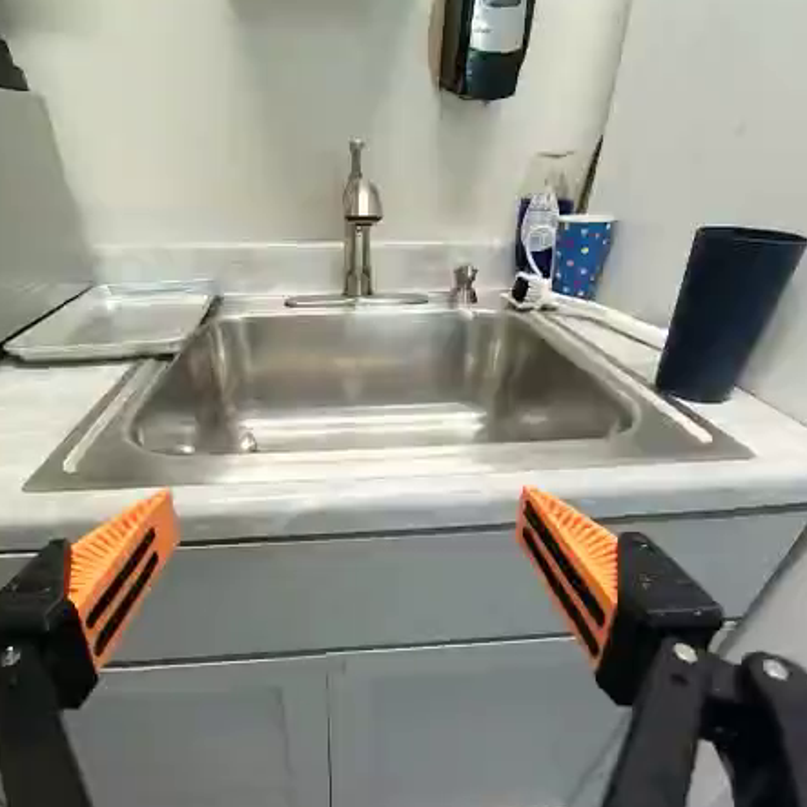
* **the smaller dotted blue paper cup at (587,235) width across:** 8 centimetres
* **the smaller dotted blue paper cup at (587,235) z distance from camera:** 69 centimetres
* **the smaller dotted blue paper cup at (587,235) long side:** 13 centimetres
